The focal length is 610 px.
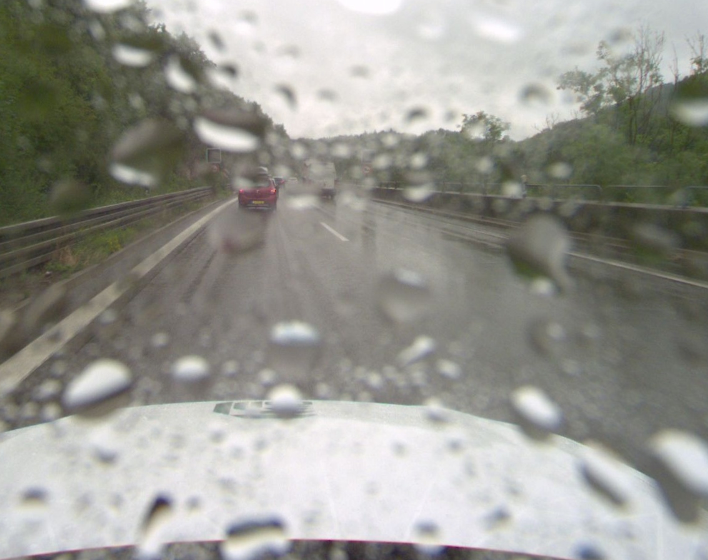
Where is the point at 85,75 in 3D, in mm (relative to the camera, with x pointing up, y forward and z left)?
(7449, 20463, 10114)

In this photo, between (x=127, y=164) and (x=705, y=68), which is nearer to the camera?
(x=127, y=164)

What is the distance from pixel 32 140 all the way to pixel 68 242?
19.2ft

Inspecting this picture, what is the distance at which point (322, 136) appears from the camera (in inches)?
1865

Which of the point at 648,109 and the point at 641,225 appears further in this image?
the point at 648,109

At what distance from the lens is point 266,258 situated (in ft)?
83.7

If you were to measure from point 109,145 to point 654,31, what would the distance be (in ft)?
81.5

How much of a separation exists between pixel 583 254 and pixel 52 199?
39.9 feet

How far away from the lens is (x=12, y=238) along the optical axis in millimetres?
7499

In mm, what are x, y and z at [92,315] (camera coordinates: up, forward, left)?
(-392, 6524, 2942)

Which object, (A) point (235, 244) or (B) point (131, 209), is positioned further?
(A) point (235, 244)

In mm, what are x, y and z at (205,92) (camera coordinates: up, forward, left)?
(14054, 43460, 11470)

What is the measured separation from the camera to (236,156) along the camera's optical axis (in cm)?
4498

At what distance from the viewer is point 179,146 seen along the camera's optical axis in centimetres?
4051

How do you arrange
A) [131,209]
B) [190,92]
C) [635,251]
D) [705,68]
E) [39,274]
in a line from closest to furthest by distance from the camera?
[39,274]
[635,251]
[131,209]
[705,68]
[190,92]

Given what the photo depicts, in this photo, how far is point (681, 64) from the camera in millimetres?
30287

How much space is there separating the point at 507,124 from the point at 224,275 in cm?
2301

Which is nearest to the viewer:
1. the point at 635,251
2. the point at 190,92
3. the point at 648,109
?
the point at 635,251

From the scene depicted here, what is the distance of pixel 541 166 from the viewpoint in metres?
18.5

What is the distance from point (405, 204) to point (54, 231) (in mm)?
40506

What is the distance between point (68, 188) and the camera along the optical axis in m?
14.9

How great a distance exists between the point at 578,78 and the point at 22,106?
30.9 m

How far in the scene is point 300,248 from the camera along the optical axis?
41.8ft
